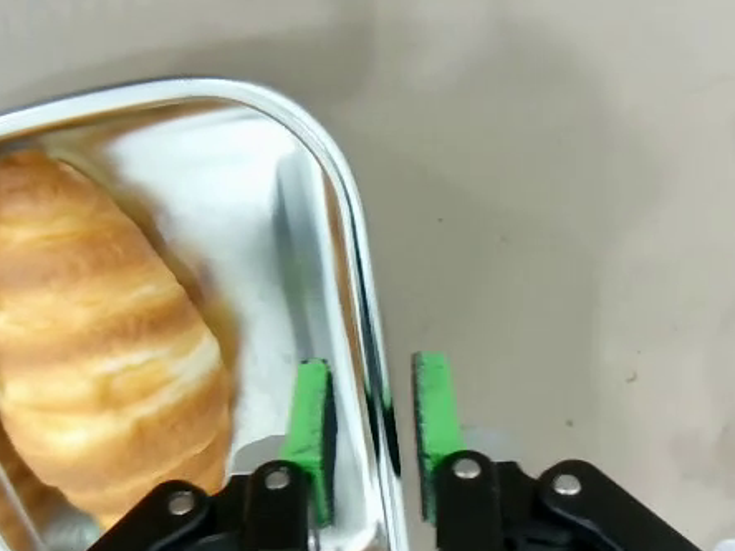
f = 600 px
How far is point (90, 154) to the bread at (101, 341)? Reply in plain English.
Somewhere around 5.1 cm.
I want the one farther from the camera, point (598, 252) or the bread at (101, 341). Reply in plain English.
Looks like point (598, 252).
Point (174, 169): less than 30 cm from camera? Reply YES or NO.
YES
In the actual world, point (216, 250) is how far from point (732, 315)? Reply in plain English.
Looks like 16.3 cm.
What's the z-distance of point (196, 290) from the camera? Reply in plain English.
16.9 cm or so.
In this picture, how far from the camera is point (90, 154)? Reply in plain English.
Point (90, 154) sits about 15.0 cm away.
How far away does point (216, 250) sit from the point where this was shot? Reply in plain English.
Its depth is about 16.4 cm.
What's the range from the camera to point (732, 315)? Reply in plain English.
Its depth is about 17.1 cm.
